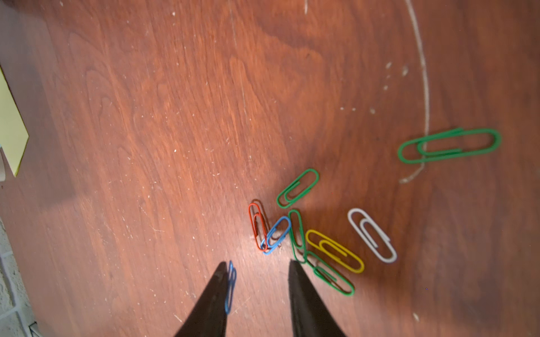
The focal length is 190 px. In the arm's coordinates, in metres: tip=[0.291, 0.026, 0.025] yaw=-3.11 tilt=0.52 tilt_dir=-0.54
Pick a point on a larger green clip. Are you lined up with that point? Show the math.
Larger green clip: pixel (450, 145)
Spot straight below the gripper: (275, 252)
Offset right in the picture ≈ 0.067 m
Offset up in the picture ≈ 0.062 m
Picture right, in the arm's axes = (cos(yaw), sin(yaw)) = (cos(-3.11), sin(-3.11)) = (-1.000, -0.032)
Picture up, in the arm's axes = (-sin(yaw), cos(yaw)) = (0.032, -1.000)
Move = offset right × picture right + offset up × picture up = 0.067 × (-1.000, -0.032) + 0.062 × (0.032, -1.000) = (-0.065, -0.064) m
Goal = tip + move = (0.291, 0.026) + (-0.065, -0.064) = (0.226, -0.038) m
Distance to move = √((-0.065)² + (-0.064)²) = 0.091 m
Lined up (within 0.02 m)? 0.091 ≥ 0.02, so no
